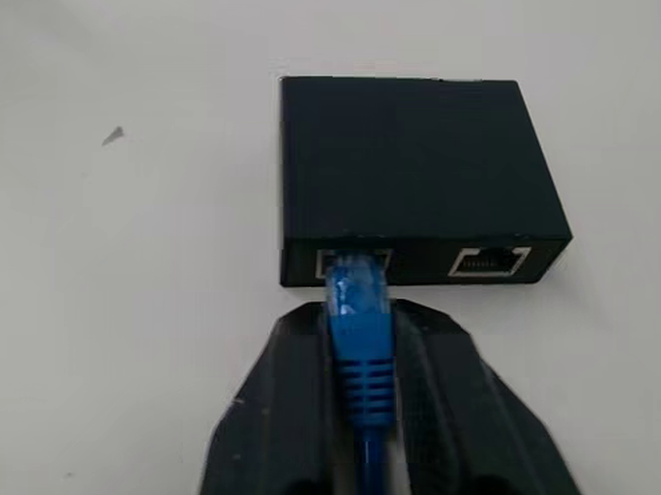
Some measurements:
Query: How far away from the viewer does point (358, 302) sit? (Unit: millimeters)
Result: 92
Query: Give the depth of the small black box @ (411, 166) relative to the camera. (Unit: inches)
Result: 4.3
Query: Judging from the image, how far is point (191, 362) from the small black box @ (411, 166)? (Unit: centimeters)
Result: 5.9
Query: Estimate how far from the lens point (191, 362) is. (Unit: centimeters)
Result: 10.2
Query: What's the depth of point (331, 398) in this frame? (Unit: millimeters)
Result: 71
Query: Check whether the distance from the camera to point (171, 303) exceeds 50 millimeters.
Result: Yes.
